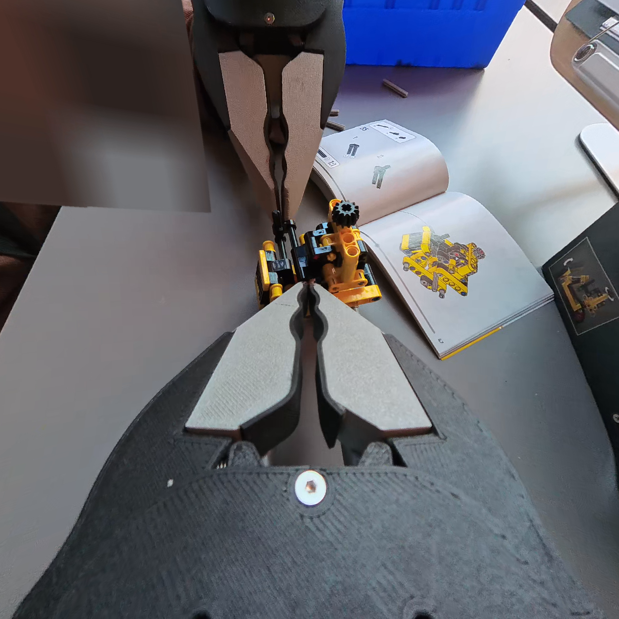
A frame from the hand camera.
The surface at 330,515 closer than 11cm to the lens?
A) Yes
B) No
A
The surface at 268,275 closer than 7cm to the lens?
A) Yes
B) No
B
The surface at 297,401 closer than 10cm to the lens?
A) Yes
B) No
A
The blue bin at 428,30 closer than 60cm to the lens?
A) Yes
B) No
A
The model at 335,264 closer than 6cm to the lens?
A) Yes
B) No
B
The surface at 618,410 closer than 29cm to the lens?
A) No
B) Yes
B
